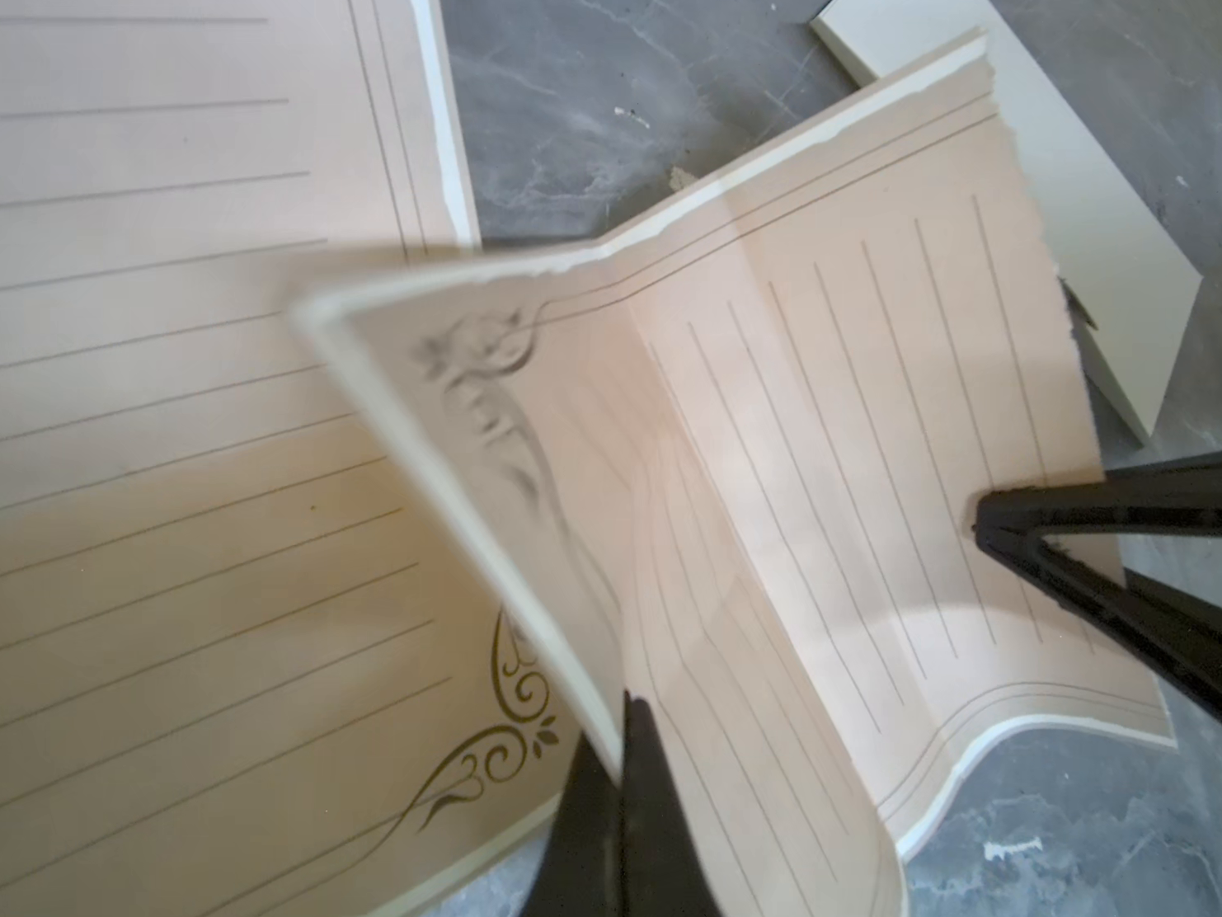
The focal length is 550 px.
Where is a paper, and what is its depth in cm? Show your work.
Pixel: (706, 417)
Edge pixels: (653, 209), (904, 854)
Apparent size = √((904 - 653)² + (854 - 209)²) = 692 px
Physical size ≈ 17.9 cm
Distance from the camera = focal length · physical size / apparent size = 550 · 17.9 / 692 = 14.2 cm
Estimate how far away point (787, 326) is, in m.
0.14
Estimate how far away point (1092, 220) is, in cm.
25.8
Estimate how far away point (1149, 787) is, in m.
0.20
